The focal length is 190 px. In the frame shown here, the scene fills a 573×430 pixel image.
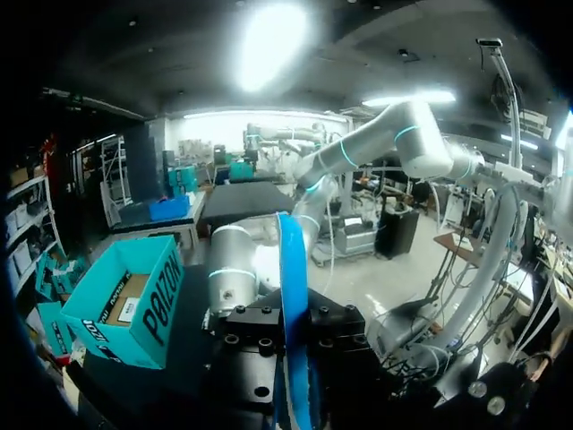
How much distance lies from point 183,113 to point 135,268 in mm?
4497

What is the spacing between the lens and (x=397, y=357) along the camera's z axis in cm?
71.9

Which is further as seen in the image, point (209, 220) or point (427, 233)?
point (427, 233)

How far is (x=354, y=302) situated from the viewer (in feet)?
4.607

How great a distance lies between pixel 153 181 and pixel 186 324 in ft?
4.731

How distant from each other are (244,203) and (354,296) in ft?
3.942

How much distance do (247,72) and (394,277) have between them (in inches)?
149.57

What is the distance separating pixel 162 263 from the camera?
1.415 ft

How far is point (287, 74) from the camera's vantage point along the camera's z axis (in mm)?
2762

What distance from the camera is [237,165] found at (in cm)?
262.0

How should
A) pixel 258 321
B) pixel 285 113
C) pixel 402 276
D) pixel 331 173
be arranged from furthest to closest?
pixel 285 113
pixel 402 276
pixel 331 173
pixel 258 321

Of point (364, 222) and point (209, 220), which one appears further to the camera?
point (364, 222)

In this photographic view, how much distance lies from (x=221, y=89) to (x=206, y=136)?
1.275 m

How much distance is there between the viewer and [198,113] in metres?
3.618

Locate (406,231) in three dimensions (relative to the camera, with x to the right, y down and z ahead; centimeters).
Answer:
(131.6, 12.5, 192.0)

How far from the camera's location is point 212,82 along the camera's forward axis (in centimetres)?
276.3

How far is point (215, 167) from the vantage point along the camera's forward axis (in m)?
4.260

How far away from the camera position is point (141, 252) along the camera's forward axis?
0.505 meters

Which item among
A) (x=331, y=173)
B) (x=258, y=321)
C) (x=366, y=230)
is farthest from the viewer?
(x=366, y=230)

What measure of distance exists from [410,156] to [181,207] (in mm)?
1372

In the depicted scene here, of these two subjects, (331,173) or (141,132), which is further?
(141,132)

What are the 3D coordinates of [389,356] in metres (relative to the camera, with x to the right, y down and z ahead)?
(0.553, 0.776, 0.763)

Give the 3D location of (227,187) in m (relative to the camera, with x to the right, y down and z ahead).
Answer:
(-0.750, -0.383, 2.072)
